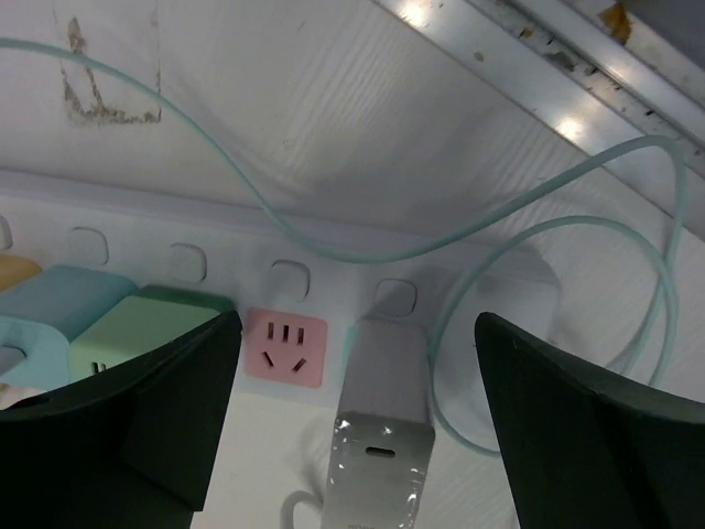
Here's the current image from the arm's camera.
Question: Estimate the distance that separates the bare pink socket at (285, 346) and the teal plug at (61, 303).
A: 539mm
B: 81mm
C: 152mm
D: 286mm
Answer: B: 81mm

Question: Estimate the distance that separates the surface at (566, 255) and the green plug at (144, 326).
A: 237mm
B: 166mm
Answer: B: 166mm

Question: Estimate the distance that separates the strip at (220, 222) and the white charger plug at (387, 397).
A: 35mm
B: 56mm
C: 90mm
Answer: C: 90mm

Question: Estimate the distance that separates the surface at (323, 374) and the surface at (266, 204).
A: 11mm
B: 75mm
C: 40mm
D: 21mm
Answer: B: 75mm

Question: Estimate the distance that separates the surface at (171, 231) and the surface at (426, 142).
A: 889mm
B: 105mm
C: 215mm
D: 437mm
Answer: B: 105mm

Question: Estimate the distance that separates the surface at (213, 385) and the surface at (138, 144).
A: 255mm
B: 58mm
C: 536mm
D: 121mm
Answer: D: 121mm

